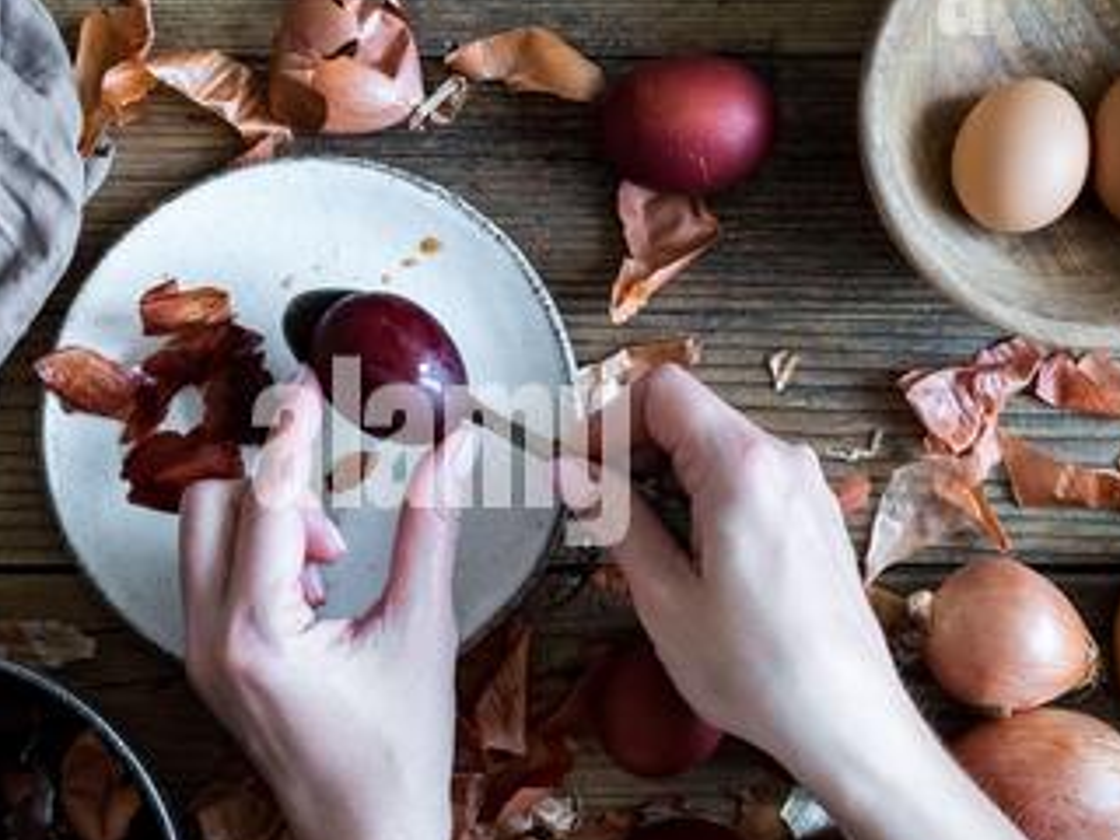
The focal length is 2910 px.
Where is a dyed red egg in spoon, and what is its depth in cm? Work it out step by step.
Position in the image: (383, 362)
Edges: (295, 299), (463, 418)
Size in the image = sqrt((463 - 295)**2 + (418 - 299)**2) = 206 px
Physical size ~ 6.7 cm
Depth = focal length * physical size / size in the image = 2910 * 6.7 / 206 = 94.6 cm
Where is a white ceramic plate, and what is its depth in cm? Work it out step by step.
Position in the image: (260, 278)
Edges: (50, 488), (526, 264)
Size in the image = sqrt((526 - 50)**2 + (488 - 264)**2) = 526 px
Physical size ~ 17.8 cm
Depth = focal length * physical size / size in the image = 2910 * 17.8 / 526 = 98.5 cm
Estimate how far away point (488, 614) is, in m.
0.97
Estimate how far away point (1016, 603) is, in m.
0.96
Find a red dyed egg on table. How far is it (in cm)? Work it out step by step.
Position in the image: (687, 124)
Edges: (600, 131), (775, 120)
Size in the image = sqrt((775 - 600)**2 + (131 - 120)**2) = 175 px
Physical size ~ 5.8 cm
Depth = focal length * physical size / size in the image = 2910 * 5.8 / 175 = 96.4 cm
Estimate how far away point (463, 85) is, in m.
1.00
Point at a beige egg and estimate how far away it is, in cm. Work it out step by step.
Position in the image: (1023, 155)
Edges: (992, 229), (1051, 82)
Size in the image = sqrt((1051 - 992)**2 + (229 - 82)**2) = 158 px
Physical size ~ 5.1 cm
Depth = focal length * physical size / size in the image = 2910 * 5.1 / 158 = 93.9 cm
